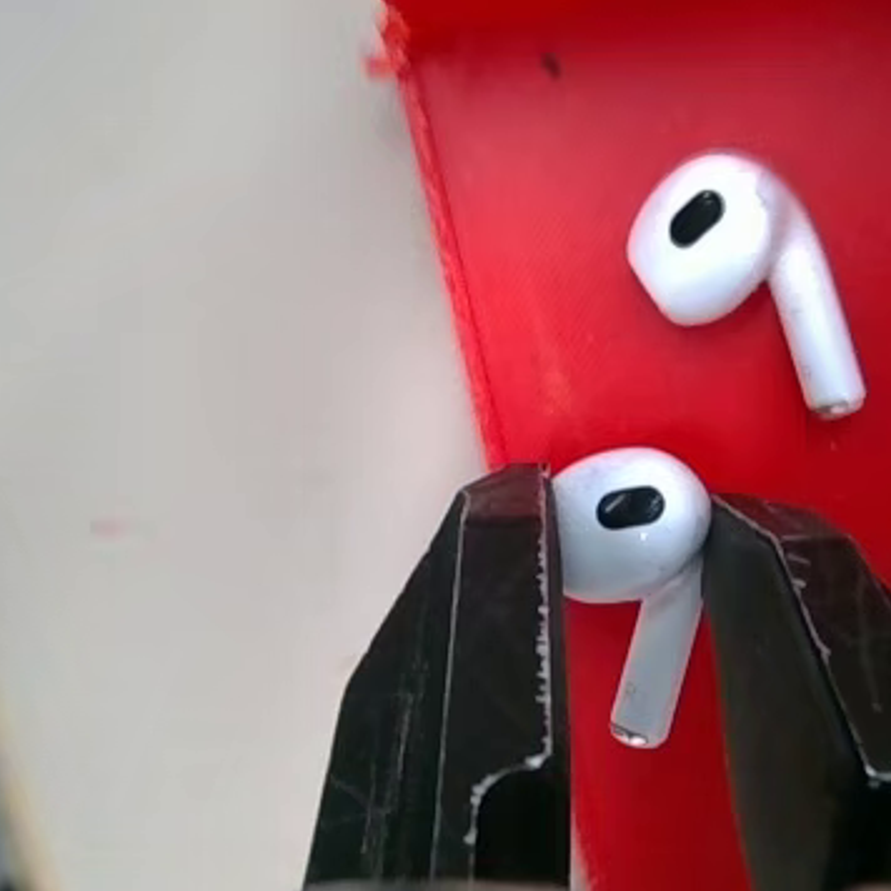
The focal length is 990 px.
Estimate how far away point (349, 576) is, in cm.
11.6
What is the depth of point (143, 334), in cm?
11.3
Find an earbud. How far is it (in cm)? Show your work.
Pixel: (724, 229)
Opposite edges: (649, 200), (847, 327)
Span in the image = √((847 - 649)² + (327 - 200)²) = 235 px
Actual span ≈ 2.5 cm
Distance = focal length · actual span / span in the image = 990 · 2.5 / 235 = 10.5 cm
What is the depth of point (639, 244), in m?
0.102
